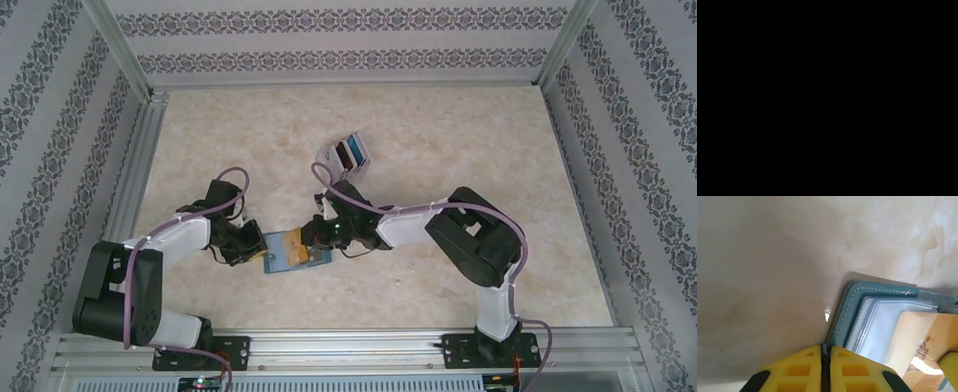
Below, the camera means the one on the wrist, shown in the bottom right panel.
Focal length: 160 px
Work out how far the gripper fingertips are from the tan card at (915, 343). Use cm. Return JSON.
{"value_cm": 6.5}
